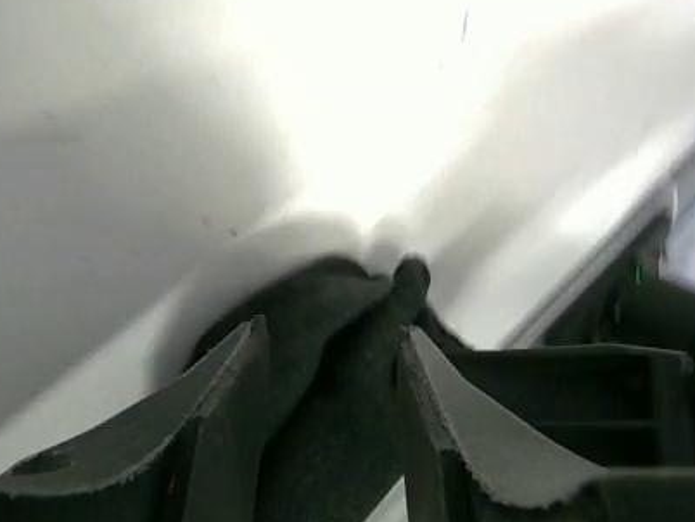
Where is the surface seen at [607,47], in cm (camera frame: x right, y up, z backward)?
(13.0, 10.7, -33.4)

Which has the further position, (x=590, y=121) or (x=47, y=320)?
(x=590, y=121)

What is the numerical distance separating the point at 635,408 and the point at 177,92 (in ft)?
0.494

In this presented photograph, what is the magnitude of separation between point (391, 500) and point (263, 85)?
0.721ft

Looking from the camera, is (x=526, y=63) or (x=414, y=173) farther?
(x=526, y=63)

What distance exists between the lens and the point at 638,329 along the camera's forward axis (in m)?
0.455

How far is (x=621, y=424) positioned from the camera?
187 millimetres

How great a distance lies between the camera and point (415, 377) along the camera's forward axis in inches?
4.35

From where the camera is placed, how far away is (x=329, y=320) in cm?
19.5

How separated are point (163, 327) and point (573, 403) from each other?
0.119 meters

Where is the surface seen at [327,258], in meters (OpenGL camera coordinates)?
(-0.006, 0.001, -0.213)

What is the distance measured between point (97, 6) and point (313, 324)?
100mm

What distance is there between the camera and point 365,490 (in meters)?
0.208

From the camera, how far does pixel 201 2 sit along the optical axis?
145mm

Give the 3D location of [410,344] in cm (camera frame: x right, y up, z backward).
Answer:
(1.2, -1.6, -12.9)

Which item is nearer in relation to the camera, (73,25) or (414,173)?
(73,25)

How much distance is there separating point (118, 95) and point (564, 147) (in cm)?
25.2

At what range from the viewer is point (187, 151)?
0.511ft

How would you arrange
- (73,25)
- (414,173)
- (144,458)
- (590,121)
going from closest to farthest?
(144,458) → (73,25) → (414,173) → (590,121)

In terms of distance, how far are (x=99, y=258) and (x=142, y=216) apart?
13 mm

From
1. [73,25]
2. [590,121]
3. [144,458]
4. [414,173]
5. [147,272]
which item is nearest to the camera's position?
[144,458]

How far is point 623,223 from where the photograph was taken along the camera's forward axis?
0.475 meters

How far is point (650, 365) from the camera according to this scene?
191 millimetres
